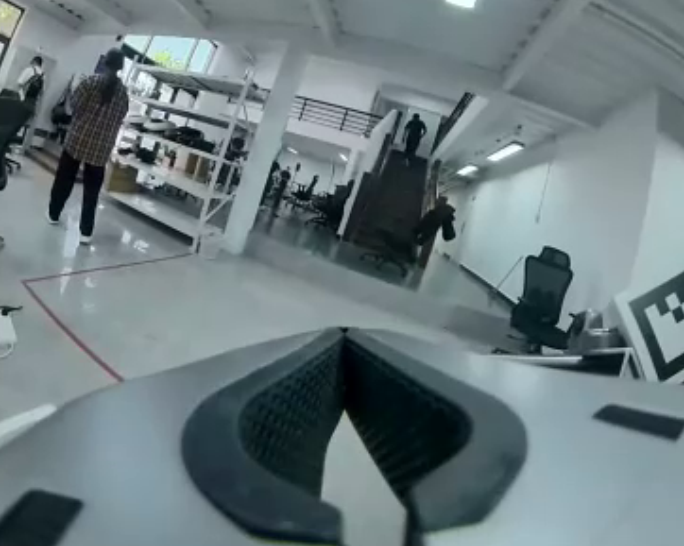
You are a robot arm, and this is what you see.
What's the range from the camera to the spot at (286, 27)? 251.8 centimetres.
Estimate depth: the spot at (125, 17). 263.0 centimetres.
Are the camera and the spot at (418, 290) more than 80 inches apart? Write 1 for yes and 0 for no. 1
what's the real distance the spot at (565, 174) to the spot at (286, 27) 399.3 centimetres.
